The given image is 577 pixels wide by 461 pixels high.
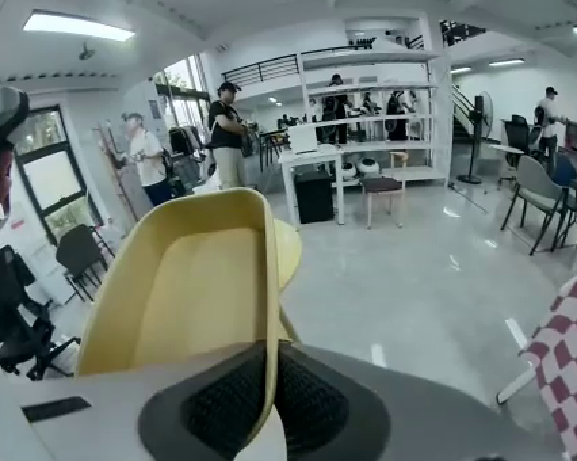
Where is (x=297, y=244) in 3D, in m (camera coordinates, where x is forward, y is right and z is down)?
(0.629, 0.028, 0.044)

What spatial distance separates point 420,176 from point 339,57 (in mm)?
1940

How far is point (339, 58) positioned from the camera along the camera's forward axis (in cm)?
219.3

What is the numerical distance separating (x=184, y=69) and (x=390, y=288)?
740.6 cm

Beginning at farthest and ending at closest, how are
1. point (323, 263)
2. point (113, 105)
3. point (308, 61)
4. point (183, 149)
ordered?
point (183, 149)
point (113, 105)
point (308, 61)
point (323, 263)

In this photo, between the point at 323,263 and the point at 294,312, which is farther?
the point at 323,263

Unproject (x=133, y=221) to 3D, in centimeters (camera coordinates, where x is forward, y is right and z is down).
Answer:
(274.5, -246.7, -16.2)

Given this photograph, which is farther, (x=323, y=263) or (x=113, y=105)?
(x=113, y=105)

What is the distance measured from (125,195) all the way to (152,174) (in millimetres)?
424

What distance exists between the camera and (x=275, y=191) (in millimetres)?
3470

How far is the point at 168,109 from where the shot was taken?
4.304 meters

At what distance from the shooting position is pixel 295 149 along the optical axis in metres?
1.988

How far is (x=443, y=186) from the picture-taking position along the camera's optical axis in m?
2.656

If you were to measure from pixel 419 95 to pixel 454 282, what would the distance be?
17.444 ft

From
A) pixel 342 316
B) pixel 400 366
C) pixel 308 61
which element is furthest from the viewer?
pixel 308 61

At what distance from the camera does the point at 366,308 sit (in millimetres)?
1191

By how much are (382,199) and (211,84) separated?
6.739 m

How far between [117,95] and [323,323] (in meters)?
4.761

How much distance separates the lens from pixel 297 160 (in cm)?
183.0

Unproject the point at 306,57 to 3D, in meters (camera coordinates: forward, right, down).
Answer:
(2.082, 0.253, -2.105)

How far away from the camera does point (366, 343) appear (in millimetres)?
987

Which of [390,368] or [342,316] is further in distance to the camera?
[342,316]

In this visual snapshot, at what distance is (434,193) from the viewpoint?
2506mm
